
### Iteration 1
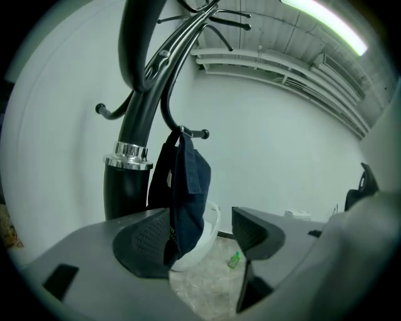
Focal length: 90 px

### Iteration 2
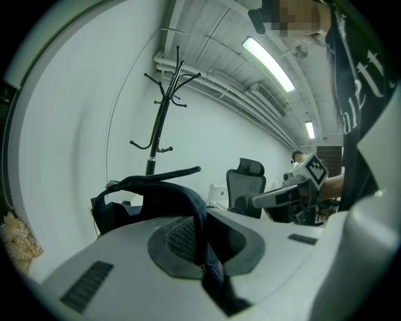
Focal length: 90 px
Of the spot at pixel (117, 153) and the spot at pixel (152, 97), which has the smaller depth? spot at pixel (117, 153)
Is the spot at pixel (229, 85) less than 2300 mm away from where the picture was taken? yes
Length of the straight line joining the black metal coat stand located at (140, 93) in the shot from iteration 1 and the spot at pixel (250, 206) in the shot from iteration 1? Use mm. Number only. 1511
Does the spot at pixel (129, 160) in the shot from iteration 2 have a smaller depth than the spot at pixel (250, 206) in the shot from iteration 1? no
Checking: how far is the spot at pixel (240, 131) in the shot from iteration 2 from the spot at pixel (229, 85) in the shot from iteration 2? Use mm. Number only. 1226
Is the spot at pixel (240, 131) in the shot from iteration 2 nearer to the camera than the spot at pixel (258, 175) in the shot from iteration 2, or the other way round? spot at pixel (258, 175) in the shot from iteration 2
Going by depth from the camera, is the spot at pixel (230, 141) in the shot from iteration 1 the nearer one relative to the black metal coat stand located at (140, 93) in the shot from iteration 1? no
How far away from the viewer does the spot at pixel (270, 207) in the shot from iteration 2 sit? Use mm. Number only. 169
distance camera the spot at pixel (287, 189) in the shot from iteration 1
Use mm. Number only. 1081
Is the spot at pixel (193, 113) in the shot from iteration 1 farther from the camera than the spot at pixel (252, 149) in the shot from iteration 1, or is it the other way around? spot at pixel (193, 113) in the shot from iteration 1
